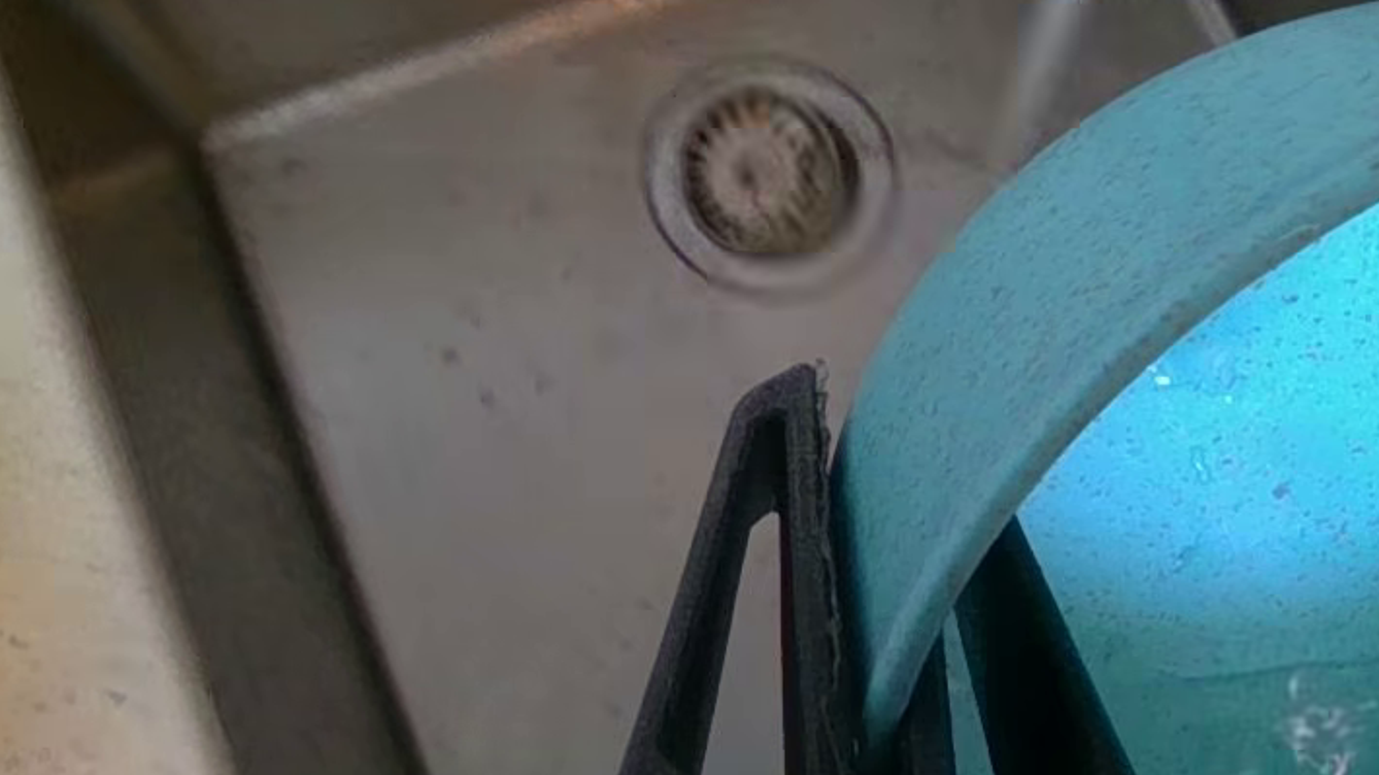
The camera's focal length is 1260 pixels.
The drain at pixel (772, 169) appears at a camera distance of 609 mm.
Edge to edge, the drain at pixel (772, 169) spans 119 mm.
